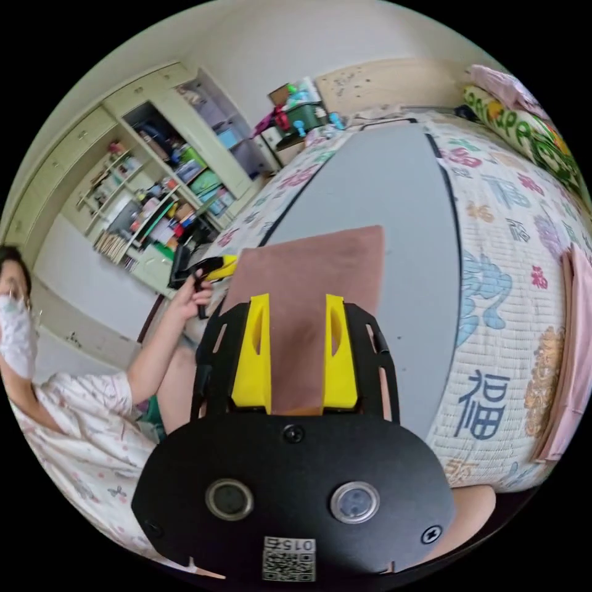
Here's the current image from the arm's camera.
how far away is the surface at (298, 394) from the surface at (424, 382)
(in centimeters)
16.4 cm
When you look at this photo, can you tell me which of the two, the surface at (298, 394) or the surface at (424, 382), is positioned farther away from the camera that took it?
The surface at (298, 394)
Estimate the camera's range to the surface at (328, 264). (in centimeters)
30.8 cm
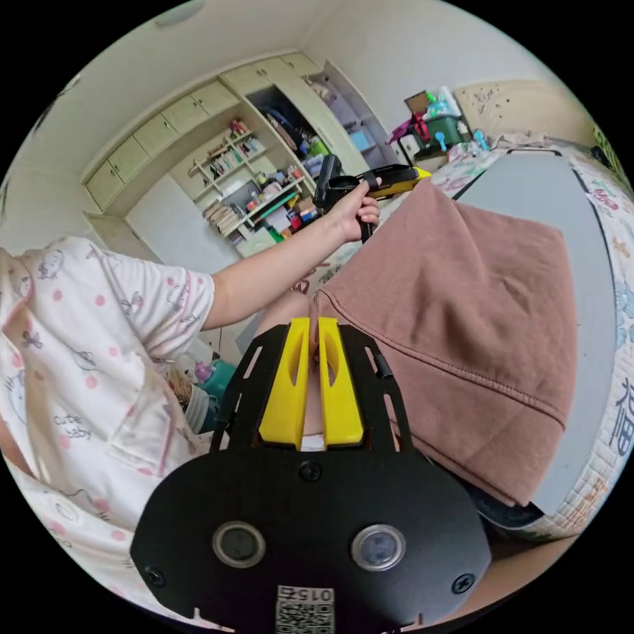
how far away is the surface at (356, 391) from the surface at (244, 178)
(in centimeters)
301.9 cm
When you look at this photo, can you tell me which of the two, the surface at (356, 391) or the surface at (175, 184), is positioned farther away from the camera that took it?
The surface at (175, 184)
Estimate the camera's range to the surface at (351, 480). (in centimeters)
4.0 cm
